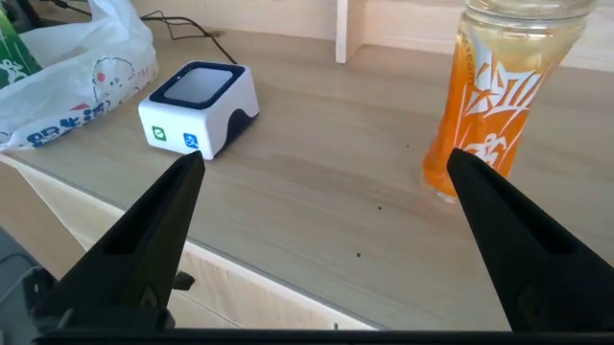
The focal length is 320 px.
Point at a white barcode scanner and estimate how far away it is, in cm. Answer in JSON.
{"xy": [200, 108], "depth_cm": 31.6}
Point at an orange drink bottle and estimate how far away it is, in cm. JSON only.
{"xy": [507, 96], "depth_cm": 20.2}
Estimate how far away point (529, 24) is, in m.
0.17
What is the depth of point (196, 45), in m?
0.64
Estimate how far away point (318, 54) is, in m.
0.57
